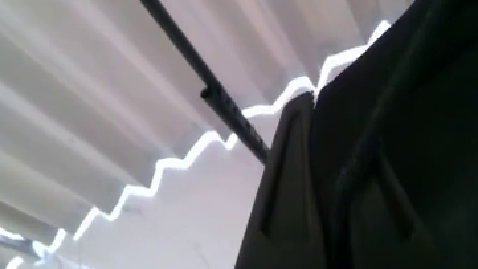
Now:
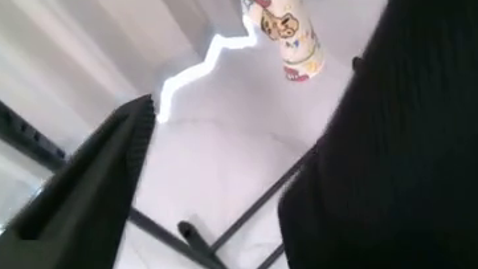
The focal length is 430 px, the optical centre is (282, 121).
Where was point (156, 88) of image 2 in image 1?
[321, 65]
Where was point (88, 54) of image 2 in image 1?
[270, 28]
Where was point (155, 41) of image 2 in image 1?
[329, 23]
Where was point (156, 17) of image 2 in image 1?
[335, 1]
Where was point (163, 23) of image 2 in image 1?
[339, 7]
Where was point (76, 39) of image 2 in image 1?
[263, 13]
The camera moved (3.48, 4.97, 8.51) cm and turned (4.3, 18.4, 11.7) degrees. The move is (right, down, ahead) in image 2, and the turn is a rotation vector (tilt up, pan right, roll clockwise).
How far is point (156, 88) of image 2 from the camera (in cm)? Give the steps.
In image 1: (321, 65)
Lens distortion: small
With the camera's turn undone = (321, 65) rotated by (-4.3, -18.4, -11.7) degrees = (173, 104)
Parallax in x = 173 - 156 = 17 px
Pixels from centre = 173 - 282 = -109 px
Depth = (focal length * move right - pixels from centre * move ahead) / parallax = (430 * 3.48 - (-109) * 8.51) / 17 = (1496.4 - (-927.59)) / 17 = 2423.99 / 17 = 142.6 cm
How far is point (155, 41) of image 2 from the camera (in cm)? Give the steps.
In image 1: (329, 23)
Lens distortion: small
With the camera's turn undone = (329, 23) rotated by (-4.3, -18.4, -11.7) degrees = (173, 61)
Parallax in y = 61 - 41 = 20 px
Pixels from centre = 61 - 121 = -60 px
Depth = (focal length * move down - pixels from centre * move ahead) / parallax = (430 * 4.97 - (-60) * 8.51) / 20 = (2137.1 - (-510.6)) / 20 = 2647.7 / 20 = 132.4 cm
